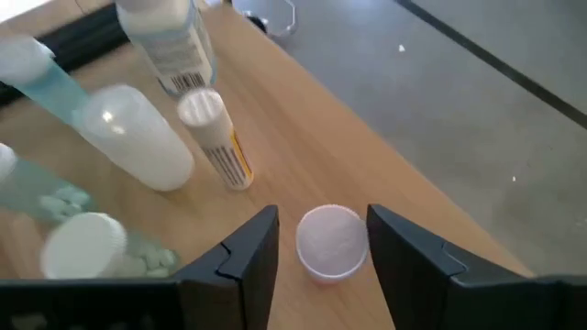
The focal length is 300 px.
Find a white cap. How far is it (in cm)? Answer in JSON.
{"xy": [331, 240], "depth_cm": 10.4}
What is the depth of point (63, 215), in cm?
16.8
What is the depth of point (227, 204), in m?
0.18
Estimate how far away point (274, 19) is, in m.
1.71
